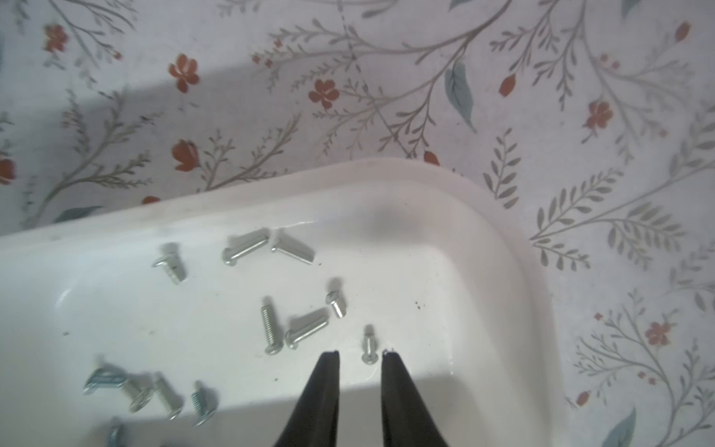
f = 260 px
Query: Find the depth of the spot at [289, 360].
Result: It's 146mm away.
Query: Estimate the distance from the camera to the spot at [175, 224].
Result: Roughly 140mm from the viewpoint.
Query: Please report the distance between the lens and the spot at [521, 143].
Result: Around 132mm.
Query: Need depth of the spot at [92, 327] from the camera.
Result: Estimated at 148mm.
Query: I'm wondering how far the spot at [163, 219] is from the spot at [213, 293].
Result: ~46mm
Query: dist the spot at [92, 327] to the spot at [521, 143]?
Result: My estimate is 253mm.
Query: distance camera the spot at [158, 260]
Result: About 138mm.
